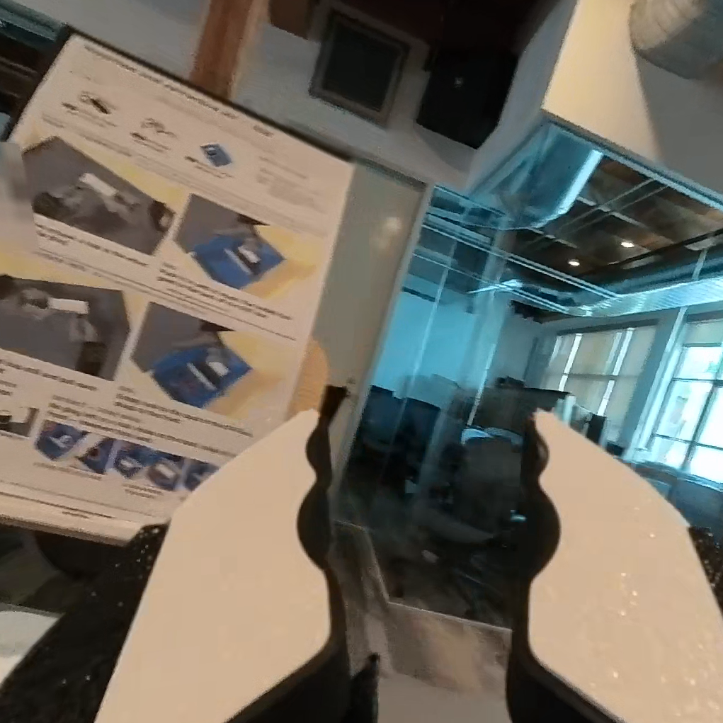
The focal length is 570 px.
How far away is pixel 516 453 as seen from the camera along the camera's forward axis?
3.517m

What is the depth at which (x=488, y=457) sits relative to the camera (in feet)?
11.467

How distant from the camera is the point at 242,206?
608 mm

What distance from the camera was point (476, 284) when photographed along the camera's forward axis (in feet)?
14.072

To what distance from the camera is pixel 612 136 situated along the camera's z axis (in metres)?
2.741

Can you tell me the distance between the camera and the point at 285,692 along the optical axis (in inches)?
2.46

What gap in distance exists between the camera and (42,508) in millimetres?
476

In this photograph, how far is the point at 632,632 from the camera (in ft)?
0.215

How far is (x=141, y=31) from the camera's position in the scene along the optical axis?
3906mm
